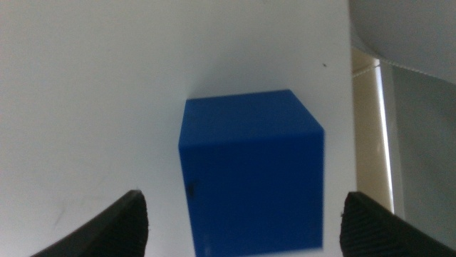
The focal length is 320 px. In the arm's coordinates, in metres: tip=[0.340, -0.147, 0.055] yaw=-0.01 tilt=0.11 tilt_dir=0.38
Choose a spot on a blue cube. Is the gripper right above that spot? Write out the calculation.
Blue cube: at (249, 168)
Going straight down, the gripper lands at: (243, 217)
Gap right in the picture ≈ 0.002 m
Gap up in the picture ≈ 0.020 m
Picture right, in the arm's axes = (cos(yaw), sin(yaw)) = (cos(-0.01), sin(-0.01)) = (1.000, -0.010)
Picture up, in the arm's axes = (-sin(yaw), cos(yaw)) = (0.010, 1.000)
Move = gap right * picture right + gap up * picture up = 0.002 * (1.000, -0.010) + 0.020 * (0.010, 1.000) = (0.002, 0.020) m
Target = tip + move = (0.340, -0.147) + (0.002, 0.020) = (0.342, -0.127) m
Distance to move = sqrt(0.002^2 + 0.020^2) = 0.02010 m
Lined up (within 0.02 m)? 0.02010 >= 0.02, so no
